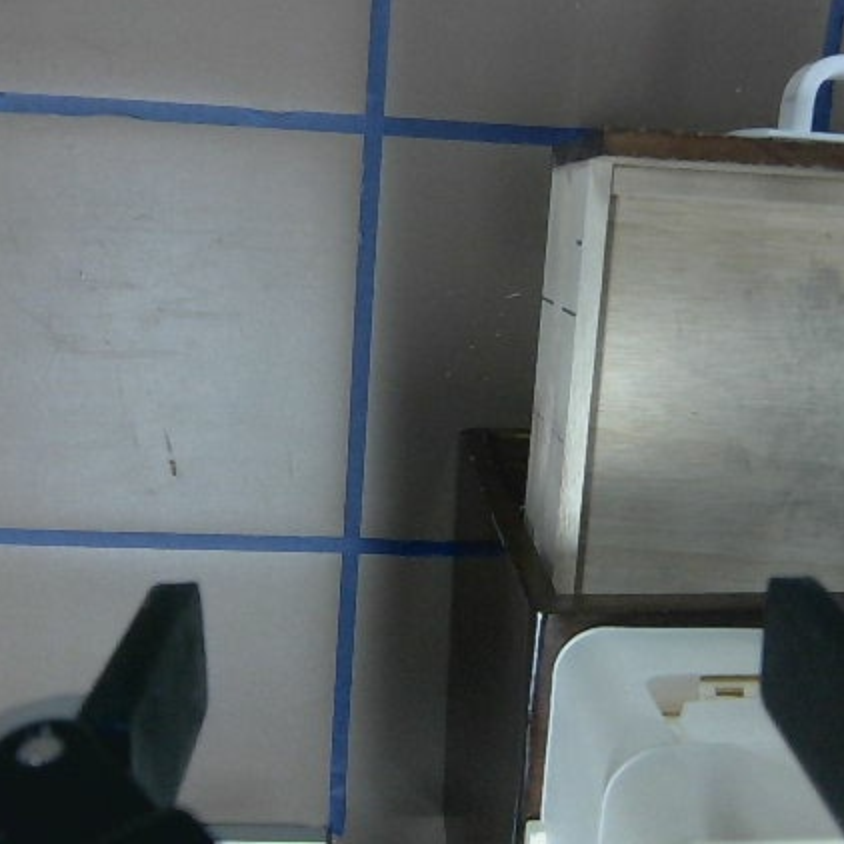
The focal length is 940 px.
Where along the depth axis is the white handle located at 797,119, counting from the camera? Reply in plain English. -> Maybe 13.7 inches.
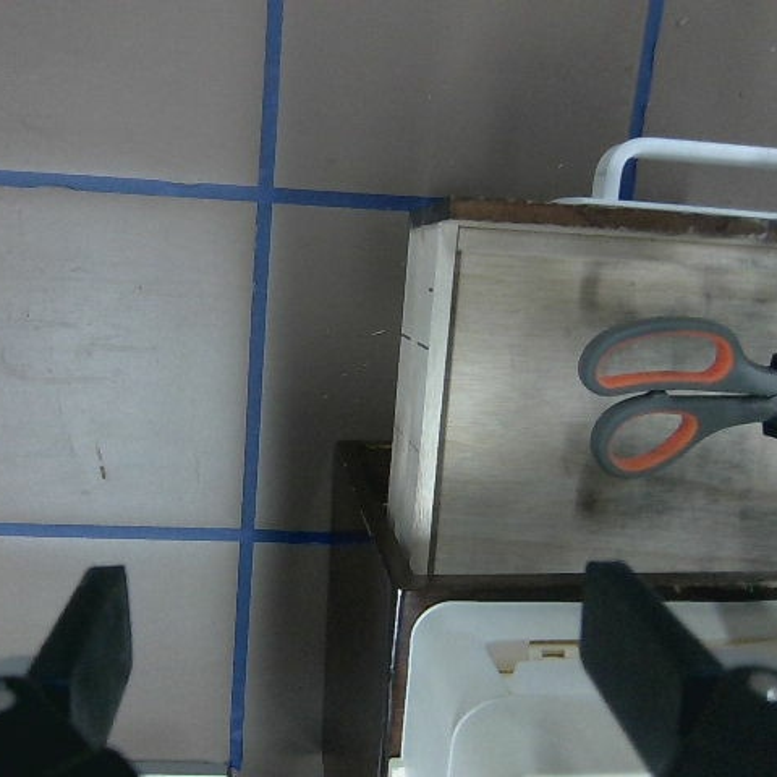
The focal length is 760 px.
Where along the depth axis is the white handle located at 664,149, counting from the camera? Reply in plain English. -> Maybe 13.7 inches.
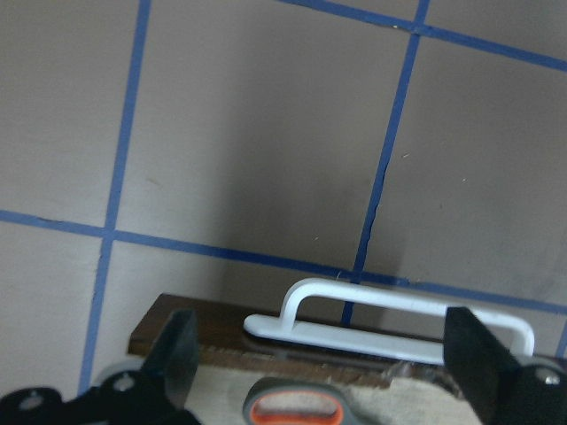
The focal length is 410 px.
Where along the depth axis is the white handle located at 284,328, counting from the camera? Reply in plain English. -> Maybe 9.6 inches.
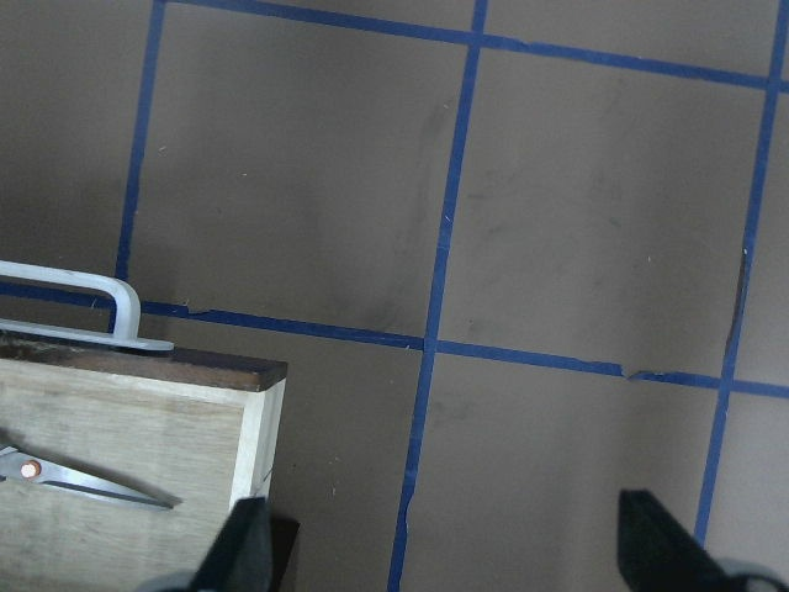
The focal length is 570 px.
Where along the depth axis is the scissors located at 22,468, counting from the camera? Reply in plain English. -> Maybe 12.3 inches.
